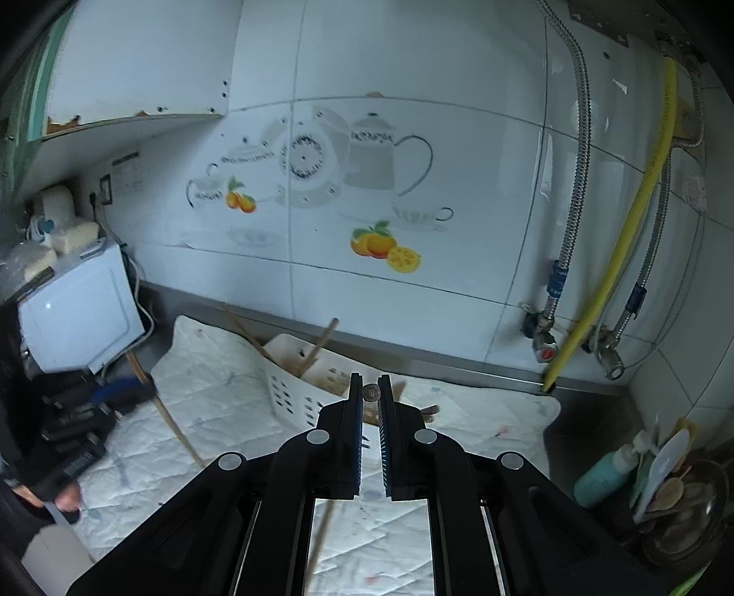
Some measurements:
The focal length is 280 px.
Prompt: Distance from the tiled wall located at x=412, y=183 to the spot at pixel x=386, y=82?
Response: Approximately 14.1 centimeters

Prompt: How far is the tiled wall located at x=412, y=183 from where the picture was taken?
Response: Approximately 32.4 centimeters

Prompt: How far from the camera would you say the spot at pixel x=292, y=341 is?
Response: Approximately 39.9 centimeters

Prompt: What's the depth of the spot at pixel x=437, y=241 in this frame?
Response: Approximately 35.3 centimeters

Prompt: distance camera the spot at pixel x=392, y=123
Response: Approximately 29.1 centimeters

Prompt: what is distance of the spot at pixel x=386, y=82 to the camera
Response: Approximately 26.3 centimeters

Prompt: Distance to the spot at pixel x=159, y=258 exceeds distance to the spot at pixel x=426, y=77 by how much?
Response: Approximately 27.5 centimeters

